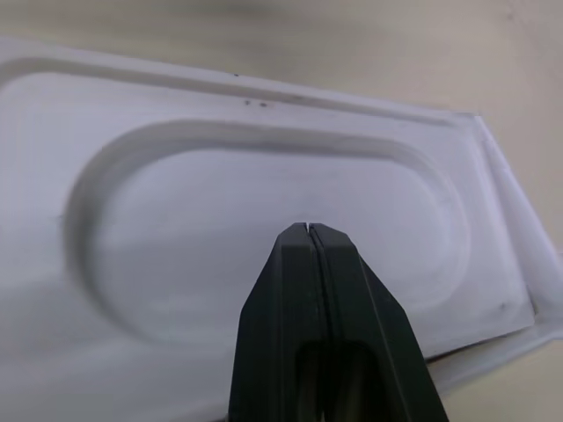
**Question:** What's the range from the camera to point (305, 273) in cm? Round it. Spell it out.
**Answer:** seven centimetres

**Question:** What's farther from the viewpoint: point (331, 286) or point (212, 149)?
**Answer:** point (212, 149)

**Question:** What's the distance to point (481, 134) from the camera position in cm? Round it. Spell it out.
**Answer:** sixteen centimetres

